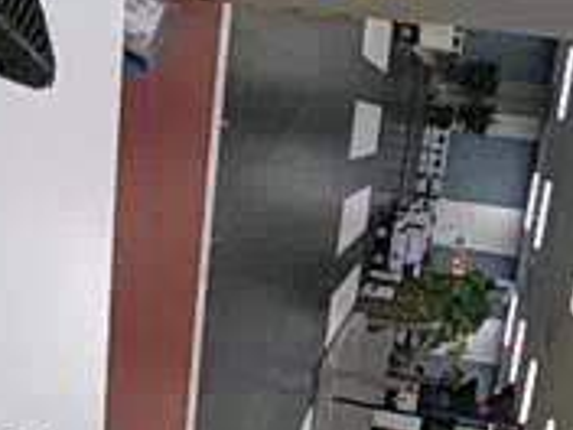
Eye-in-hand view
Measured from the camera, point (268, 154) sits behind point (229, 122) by 69 centimeters.
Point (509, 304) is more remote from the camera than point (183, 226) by 735 centimeters.
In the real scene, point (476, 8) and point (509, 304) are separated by 890 centimeters, point to point.
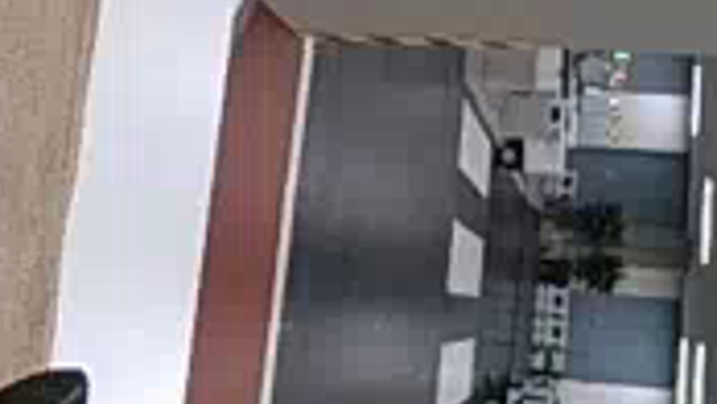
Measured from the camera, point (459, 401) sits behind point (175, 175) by 692 centimeters.
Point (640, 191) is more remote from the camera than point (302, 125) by 995 centimeters.
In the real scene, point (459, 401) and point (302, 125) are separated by 464 centimeters, point to point.
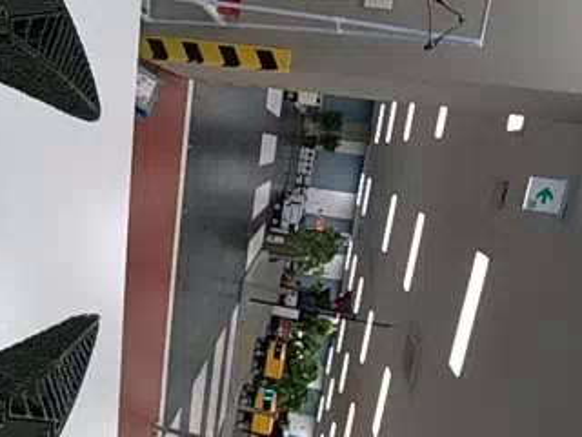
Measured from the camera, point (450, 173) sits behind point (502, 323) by 192 centimeters.
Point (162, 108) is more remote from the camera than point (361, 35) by 82 centimeters.
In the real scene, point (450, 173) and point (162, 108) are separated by 399 centimeters, point to point.
